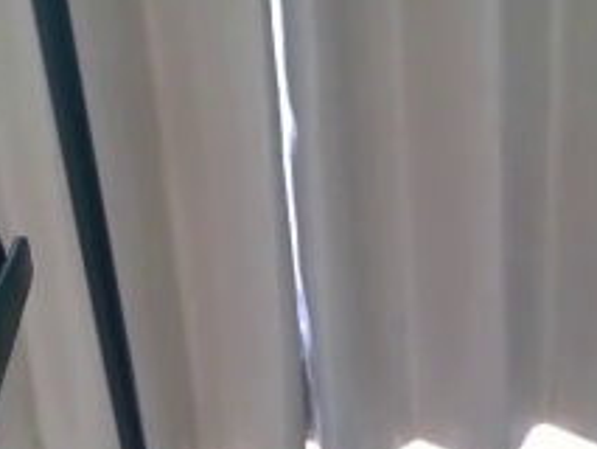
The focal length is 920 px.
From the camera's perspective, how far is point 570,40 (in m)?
0.872

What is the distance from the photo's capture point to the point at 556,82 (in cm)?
88.6

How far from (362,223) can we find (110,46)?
30.2cm

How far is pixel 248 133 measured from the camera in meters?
0.899

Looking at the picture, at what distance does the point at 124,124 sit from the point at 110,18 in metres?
0.102

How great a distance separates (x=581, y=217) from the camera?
3.108 feet

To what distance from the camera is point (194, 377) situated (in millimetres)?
1059

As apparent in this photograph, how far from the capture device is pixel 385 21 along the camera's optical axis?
87.1 cm

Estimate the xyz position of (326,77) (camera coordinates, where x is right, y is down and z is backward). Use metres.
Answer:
(0.024, -0.138, -0.877)

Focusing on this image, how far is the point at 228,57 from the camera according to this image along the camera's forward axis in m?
0.870

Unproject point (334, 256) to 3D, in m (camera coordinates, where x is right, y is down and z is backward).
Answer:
(0.035, 0.032, -0.960)

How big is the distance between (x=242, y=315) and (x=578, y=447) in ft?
1.421

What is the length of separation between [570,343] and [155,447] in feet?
1.609

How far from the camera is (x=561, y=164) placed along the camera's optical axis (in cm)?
92.3

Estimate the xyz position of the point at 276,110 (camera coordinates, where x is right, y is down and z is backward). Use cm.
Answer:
(-2.3, -10.8, -88.4)

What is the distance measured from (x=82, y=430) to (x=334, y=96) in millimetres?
484

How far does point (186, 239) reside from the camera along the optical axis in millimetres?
977

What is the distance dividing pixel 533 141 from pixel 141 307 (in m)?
0.439
